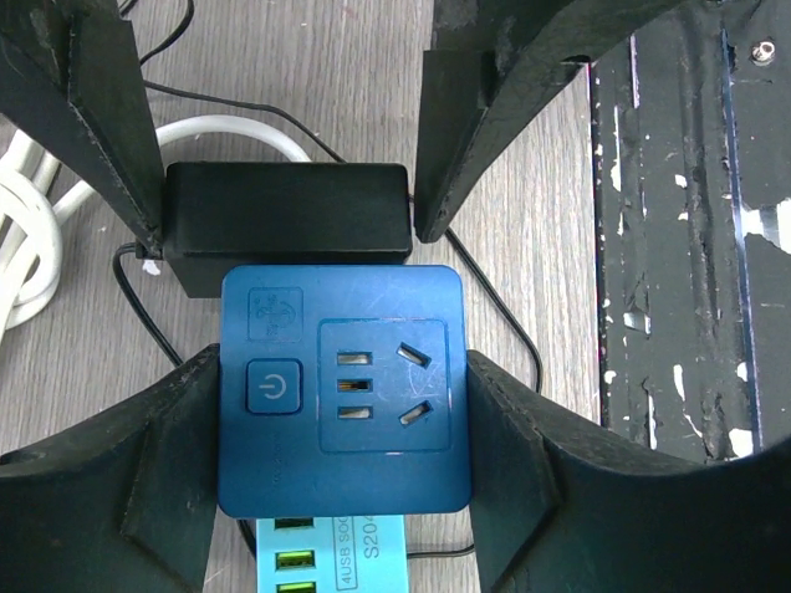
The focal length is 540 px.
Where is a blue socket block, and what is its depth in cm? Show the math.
Location: (342, 337)
Endpoints: (345, 266), (345, 515)
Size in the image = 515 - 266 = 249 px
Physical size ≈ 5.7 cm
Distance = focal length * physical size / size in the image = 540 * 5.7 / 249 = 12.4 cm
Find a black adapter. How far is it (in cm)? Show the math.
Location: (254, 213)
Endpoints: (163, 229), (411, 229)
Size in the image = 411 - 163 = 248 px
Physical size ≈ 6.8 cm
Distance = focal length * physical size / size in the image = 540 * 6.8 / 248 = 14.8 cm
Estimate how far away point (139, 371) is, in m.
0.221
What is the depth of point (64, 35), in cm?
9.5
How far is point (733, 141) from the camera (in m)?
0.238
